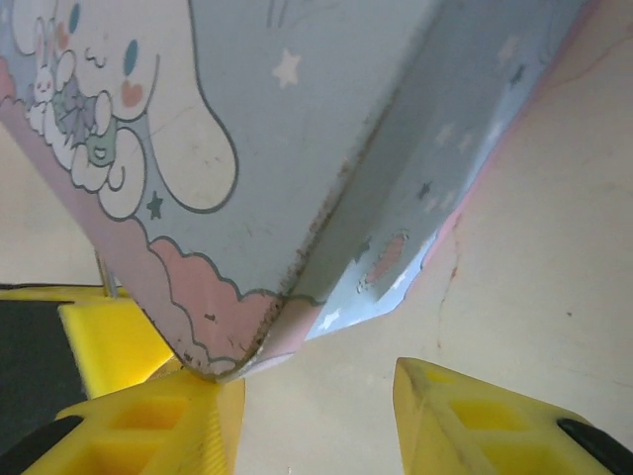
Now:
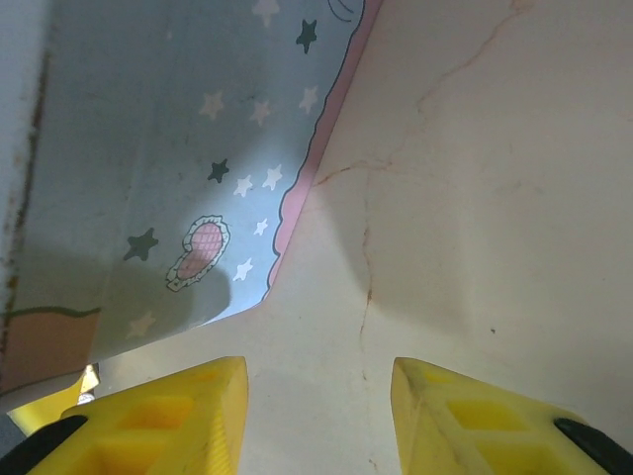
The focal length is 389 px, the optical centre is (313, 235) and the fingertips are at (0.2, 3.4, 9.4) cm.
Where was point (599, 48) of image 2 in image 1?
out of view
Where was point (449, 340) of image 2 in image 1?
[525, 320]
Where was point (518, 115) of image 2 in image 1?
[618, 126]
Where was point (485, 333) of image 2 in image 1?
[561, 316]
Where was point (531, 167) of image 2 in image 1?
[625, 173]
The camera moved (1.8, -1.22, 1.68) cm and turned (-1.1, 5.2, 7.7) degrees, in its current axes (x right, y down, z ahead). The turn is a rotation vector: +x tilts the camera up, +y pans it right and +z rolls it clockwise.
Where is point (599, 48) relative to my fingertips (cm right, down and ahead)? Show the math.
In image 1: out of view, so can't triangulate
Depth ≈ 7.7 cm
Right of the camera = (x - centre x) * depth / focal length = (599 - 313) * 7.7 / 389 = 5.7 cm
Down from the camera = (y - centre y) * depth / focal length = (48 - 235) * 7.7 / 389 = -3.7 cm
From the fingertips = (right, down, depth) - fingertips = (5.7, -3.7, 7.7) - (0.2, 3.4, 9.4) = (5.5, -7.1, -1.7) cm
Between the fingers? no
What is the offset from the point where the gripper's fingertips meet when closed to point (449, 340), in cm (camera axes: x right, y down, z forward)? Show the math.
In image 1: (525, 320)
Lens distortion: small
Without the rotation = (525, 320) rotated by (1.1, -5.2, -7.7) degrees = (489, 283)
Parallax in y = 283 - 340 = -57 px
Pixels from centre = 283 - 235 = 48 px
Depth = (focal length * move down - pixels from centre * move ahead) / parallax = (389 * (-1.22) - 48 * 1.68) / (-57) = (-474.58 - 80.64) / (-57) = -555.22 / (-57) = 9.7 cm
Right of the camera = (x - centre x) * depth / focal length = (449 - 313) * 9.7 / 389 = 3.4 cm
Down from the camera = (y - centre y) * depth / focal length = (340 - 235) * 9.7 / 389 = 2.6 cm
From the fingertips = (right, down, depth) - fingertips = (3.4, 2.6, 9.7) - (0.2, 3.4, 9.4) = (3.2, -0.8, 0.3) cm
Between the fingers? maybe
